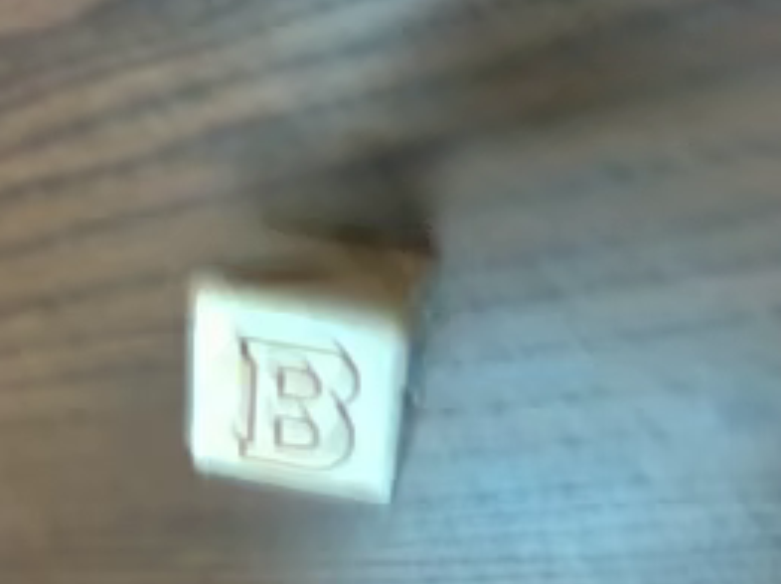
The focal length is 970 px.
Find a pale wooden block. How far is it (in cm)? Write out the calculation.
Position in the image: (299, 323)
Opposite edges: (192, 349), (407, 380)
Apparent span = sqrt((407 - 192)^2 + (380 - 349)^2) = 217 px
Physical span: about 3.0 cm
Depth = focal length * physical span / apparent span = 970 * 3.0 / 217 = 13.4 cm
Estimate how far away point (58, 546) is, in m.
0.193
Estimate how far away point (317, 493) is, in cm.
17.7
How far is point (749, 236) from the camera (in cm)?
14.6
